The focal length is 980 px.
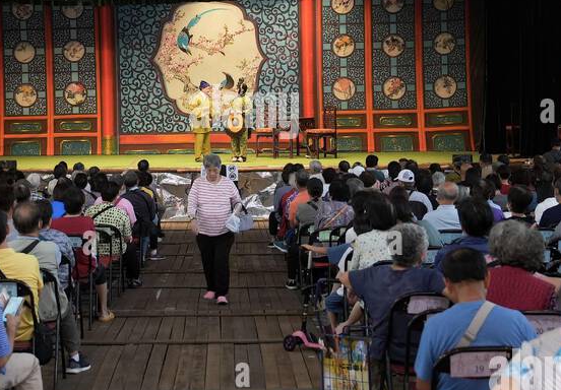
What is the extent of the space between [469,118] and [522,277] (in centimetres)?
1508

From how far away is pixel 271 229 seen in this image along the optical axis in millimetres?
10367

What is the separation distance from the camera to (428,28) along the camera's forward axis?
62.9 feet

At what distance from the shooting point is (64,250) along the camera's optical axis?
613 cm

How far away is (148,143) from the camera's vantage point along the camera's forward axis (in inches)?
758

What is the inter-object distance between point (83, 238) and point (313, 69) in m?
12.8

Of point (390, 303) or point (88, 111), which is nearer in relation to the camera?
point (390, 303)

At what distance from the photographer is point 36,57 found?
19.3m

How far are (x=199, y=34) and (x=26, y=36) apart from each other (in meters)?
3.45

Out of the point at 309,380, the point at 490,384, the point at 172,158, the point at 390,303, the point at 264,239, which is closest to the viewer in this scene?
the point at 490,384

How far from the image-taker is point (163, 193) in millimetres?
13916

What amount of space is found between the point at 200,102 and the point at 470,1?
6.25 metres

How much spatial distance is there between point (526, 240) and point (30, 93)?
1635cm

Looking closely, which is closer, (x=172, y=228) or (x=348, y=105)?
(x=172, y=228)

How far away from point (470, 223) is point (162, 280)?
5.04 m

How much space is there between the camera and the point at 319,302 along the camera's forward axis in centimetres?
751

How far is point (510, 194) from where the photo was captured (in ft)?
20.2

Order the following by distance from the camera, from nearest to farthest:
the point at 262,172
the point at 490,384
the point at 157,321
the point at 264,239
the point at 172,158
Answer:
the point at 490,384
the point at 157,321
the point at 264,239
the point at 262,172
the point at 172,158

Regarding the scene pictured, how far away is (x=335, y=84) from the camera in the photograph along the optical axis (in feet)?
63.3

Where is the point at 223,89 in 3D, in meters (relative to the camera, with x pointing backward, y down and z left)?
(-18.23, -1.96, 1.07)

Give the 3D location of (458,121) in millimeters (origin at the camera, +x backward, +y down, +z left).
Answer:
(-19056, -1426, -3426)

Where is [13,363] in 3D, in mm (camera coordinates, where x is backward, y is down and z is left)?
(-4332, 742, 1179)

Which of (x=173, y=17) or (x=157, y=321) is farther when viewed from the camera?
(x=173, y=17)
